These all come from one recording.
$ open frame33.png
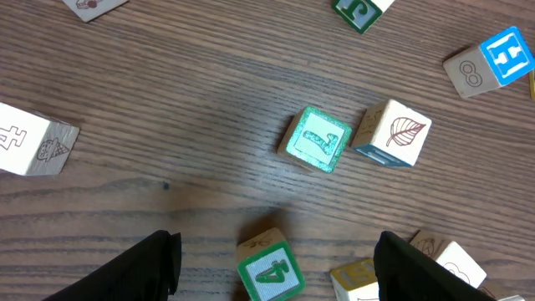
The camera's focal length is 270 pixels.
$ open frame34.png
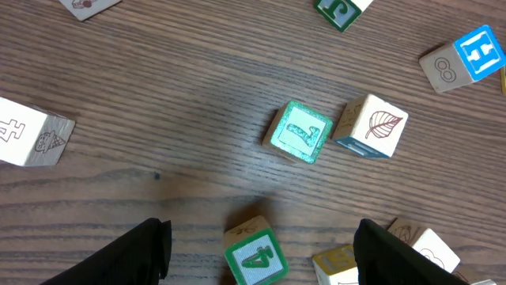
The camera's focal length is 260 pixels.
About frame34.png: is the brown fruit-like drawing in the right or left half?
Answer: Left
